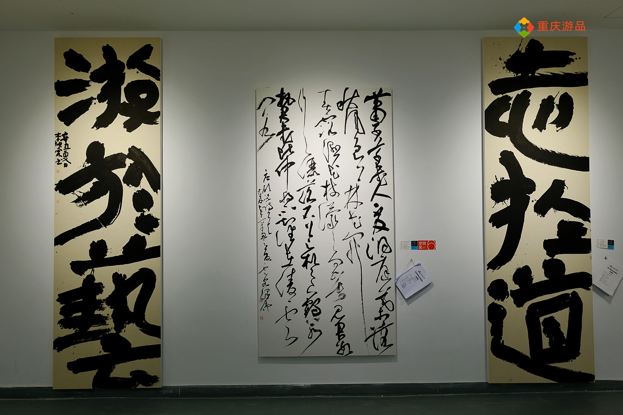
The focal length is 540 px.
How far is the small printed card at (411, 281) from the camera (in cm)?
504.8
